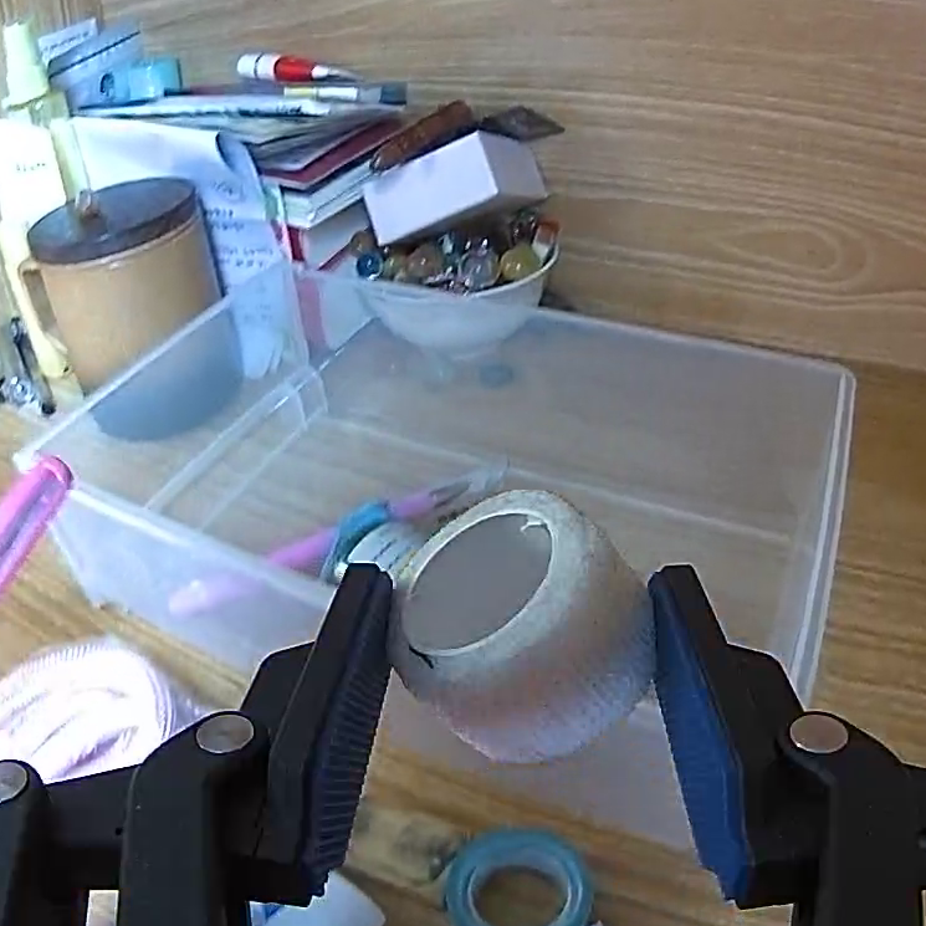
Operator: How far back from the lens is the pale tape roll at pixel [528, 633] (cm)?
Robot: approximately 10.0 cm
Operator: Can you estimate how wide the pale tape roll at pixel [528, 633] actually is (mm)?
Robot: approximately 36 mm
